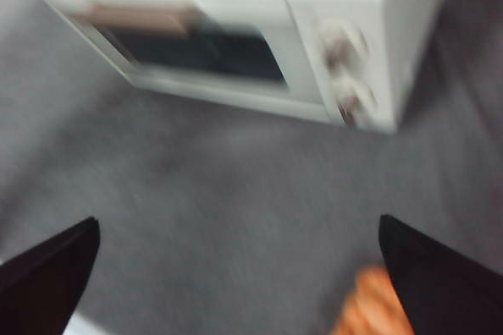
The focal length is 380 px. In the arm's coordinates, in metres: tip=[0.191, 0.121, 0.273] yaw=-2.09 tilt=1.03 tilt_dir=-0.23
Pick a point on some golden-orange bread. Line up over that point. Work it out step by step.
Golden-orange bread: pixel (373, 315)
Going straight down, the gripper lands at: (361, 327)
Error right in the picture ≈ 0.011 m
Error up in the picture ≈ 0.007 m
Picture right, in the arm's axes = (cos(yaw), sin(yaw)) = (cos(-2.09), sin(-2.09)) = (-0.496, -0.868)
Picture up, in the arm's axes = (-sin(yaw), cos(yaw)) = (0.868, -0.496)
Move = error right * picture right + error up * picture up = 0.011 * (-0.496, -0.868) + 0.007 * (0.868, -0.496) = (0.001, -0.013) m
Target = tip + move = (0.191, 0.121) + (0.001, -0.013) = (0.192, 0.108) m
Length of the move = sqrt(0.001^2 + (-0.013)^2) = 0.013 m
Already lined up (within 0.02 m)? 0.013 < 0.02, so yes
